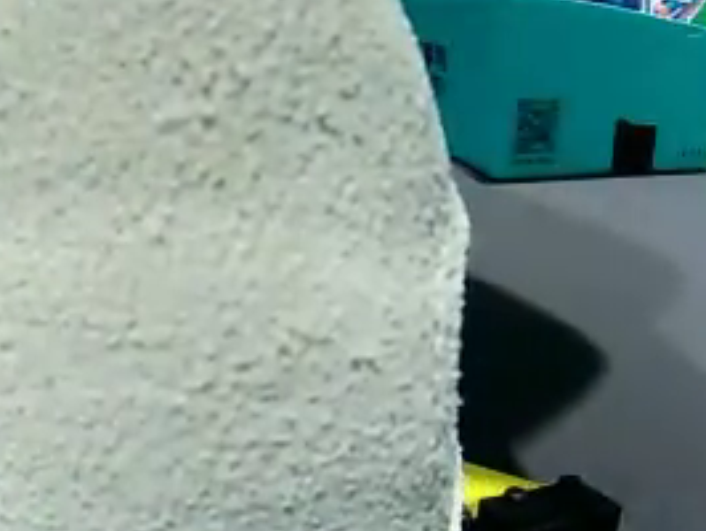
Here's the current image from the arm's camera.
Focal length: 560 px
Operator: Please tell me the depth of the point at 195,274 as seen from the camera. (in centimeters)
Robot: Approx. 5 cm
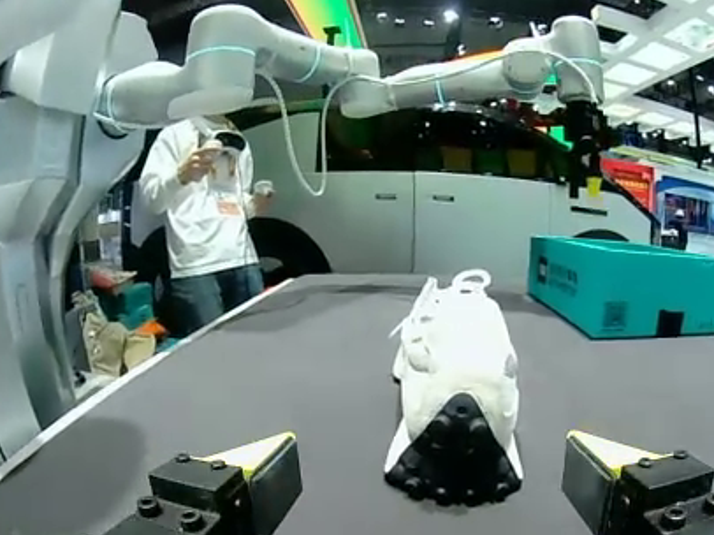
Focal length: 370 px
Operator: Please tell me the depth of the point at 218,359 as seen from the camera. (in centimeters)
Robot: Approx. 46 cm
